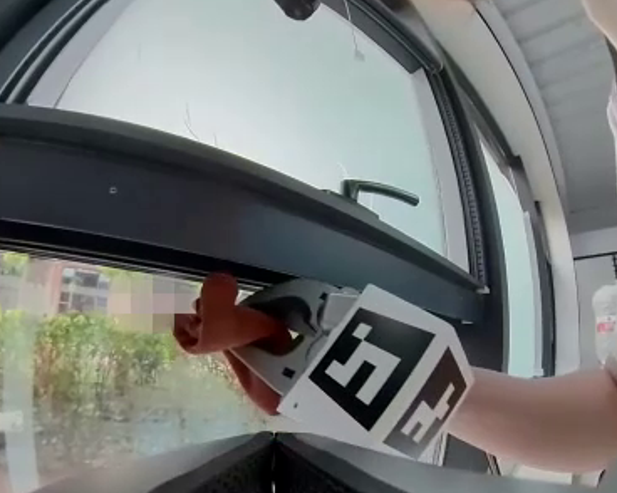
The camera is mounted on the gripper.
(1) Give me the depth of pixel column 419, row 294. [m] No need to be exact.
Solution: I'd say 0.37 metres.
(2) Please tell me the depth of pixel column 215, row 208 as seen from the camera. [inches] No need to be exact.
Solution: That's 8 inches.
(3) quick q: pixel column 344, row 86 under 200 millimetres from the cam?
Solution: no
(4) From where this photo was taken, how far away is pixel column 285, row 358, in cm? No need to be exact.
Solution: About 19 centimetres from the camera.
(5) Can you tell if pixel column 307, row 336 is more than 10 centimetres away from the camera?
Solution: yes
